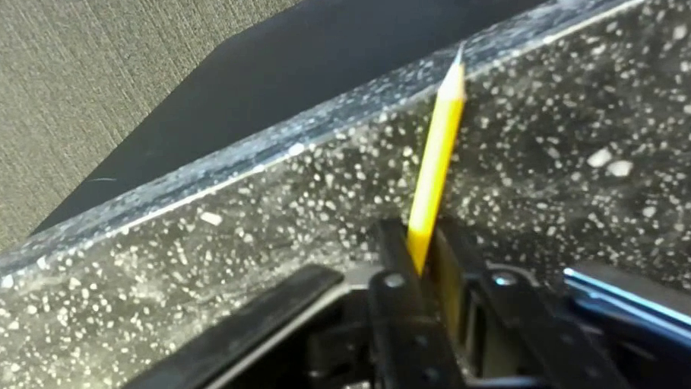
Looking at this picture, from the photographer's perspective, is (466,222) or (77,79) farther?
(77,79)

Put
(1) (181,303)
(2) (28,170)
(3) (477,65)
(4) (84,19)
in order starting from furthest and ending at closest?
(2) (28,170), (4) (84,19), (1) (181,303), (3) (477,65)

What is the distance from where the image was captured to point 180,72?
1028mm

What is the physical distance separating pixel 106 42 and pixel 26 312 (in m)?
0.937

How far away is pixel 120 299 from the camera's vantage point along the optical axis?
0.587 ft

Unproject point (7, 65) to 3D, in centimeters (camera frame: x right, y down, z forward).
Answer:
(-62.3, -23.7, 100.8)

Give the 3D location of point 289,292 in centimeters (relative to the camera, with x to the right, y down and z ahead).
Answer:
(-1.2, 2.2, 12.2)

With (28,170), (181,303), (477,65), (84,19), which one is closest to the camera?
(477,65)

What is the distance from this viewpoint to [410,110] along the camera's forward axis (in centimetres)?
15.8

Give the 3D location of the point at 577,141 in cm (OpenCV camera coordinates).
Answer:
(6.7, -1.5, 16.3)

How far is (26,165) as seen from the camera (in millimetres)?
1089

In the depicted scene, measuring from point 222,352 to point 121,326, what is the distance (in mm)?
99

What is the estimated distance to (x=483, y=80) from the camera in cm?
15.7

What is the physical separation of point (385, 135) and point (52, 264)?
0.112 metres

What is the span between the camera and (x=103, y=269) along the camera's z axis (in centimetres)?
17.5

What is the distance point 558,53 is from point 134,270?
0.142 meters

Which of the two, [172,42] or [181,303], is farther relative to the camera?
[172,42]

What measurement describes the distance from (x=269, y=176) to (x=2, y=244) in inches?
48.11

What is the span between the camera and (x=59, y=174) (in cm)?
109.9

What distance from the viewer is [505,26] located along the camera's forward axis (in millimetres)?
178

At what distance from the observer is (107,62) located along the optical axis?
3.327ft

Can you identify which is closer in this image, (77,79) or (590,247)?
(590,247)
